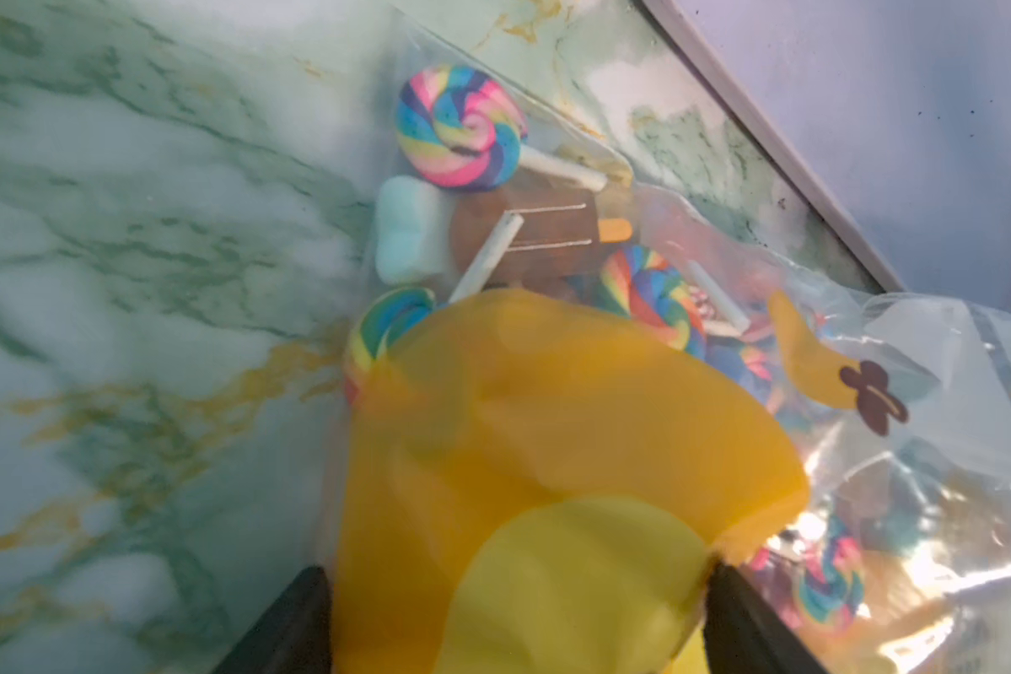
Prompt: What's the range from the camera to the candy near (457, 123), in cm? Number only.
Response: 10.8

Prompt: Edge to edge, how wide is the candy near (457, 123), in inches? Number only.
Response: 1.0

